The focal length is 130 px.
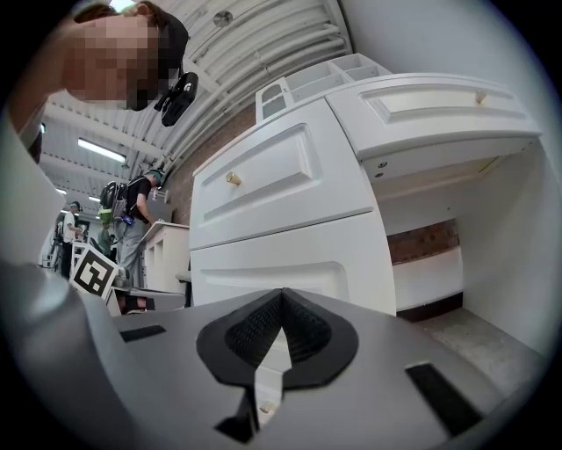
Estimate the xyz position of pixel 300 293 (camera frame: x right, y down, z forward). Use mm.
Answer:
(14, 55, 94)

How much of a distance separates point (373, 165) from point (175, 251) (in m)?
0.986

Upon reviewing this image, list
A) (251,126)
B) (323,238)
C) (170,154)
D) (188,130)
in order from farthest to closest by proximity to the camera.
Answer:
(170,154) → (188,130) → (251,126) → (323,238)

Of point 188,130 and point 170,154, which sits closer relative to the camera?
point 188,130

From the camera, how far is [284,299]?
95 mm

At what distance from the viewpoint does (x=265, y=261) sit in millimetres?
181

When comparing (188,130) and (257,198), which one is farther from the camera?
(188,130)

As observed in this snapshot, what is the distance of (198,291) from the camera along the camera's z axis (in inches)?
9.99

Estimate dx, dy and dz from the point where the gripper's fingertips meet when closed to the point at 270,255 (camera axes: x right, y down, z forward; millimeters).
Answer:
(-8, -9, 72)

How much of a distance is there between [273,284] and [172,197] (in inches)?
119.15

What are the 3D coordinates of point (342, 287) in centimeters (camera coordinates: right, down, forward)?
(6.7, 7.1, 12.9)

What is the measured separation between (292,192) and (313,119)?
0.127 m

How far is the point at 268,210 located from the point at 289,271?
9.0cm

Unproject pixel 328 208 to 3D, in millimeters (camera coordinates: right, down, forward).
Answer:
(55, -17, 149)

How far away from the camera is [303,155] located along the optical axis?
0.179 metres

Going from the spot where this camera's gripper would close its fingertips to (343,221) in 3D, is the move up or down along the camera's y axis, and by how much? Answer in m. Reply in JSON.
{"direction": "up", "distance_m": 0.055}

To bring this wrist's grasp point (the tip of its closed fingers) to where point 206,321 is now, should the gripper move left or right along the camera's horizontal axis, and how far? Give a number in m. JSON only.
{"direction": "left", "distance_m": 0.032}

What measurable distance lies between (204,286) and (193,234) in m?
0.127

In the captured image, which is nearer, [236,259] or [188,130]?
[236,259]

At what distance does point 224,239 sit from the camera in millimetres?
229

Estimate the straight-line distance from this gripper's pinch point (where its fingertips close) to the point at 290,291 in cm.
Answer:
1.6

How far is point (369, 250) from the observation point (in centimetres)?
12.2

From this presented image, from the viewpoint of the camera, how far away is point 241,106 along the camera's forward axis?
1.500 meters

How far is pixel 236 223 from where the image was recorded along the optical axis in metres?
0.219

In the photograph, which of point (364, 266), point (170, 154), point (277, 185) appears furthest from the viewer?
point (170, 154)

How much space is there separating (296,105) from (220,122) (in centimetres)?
225.8

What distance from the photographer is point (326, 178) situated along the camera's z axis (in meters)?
0.155
